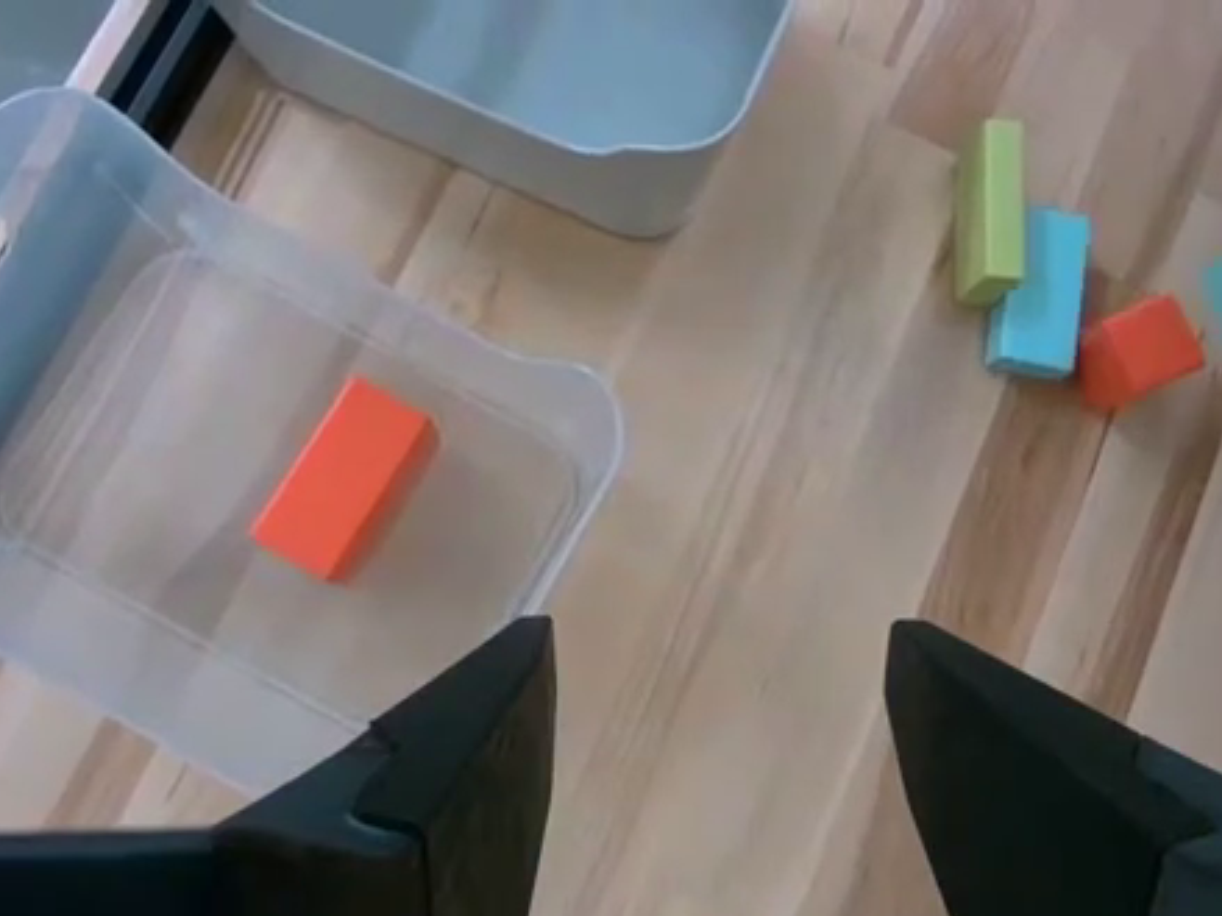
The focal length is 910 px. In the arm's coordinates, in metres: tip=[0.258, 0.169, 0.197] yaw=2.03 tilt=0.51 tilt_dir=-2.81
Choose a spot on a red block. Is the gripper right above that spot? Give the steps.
Red block: pixel (346, 477)
Going straight down, the gripper lands at: (651, 659)
Error right in the image ≈ -0.098 m
Error up in the image ≈ 0.057 m
Image right, in the arm's axes = (cos(yaw), sin(yaw)) = (cos(2.03), sin(2.03)) = (-0.443, 0.896)
Image up, in the arm's axes = (-sin(yaw), cos(yaw)) = (-0.896, -0.443)
Move = error right × image right + error up × image up = -0.098 × (-0.443, 0.896) + 0.057 × (-0.896, -0.443) = (-0.008, -0.113) m
Target = tip + move = (0.258, 0.169) + (-0.008, -0.113) = (0.250, 0.056) m
Length of the move = √((-0.008)² + (-0.113)²) = 0.113 m
Lined up (within 0.02 m)? 0.113 ≥ 0.02, so no
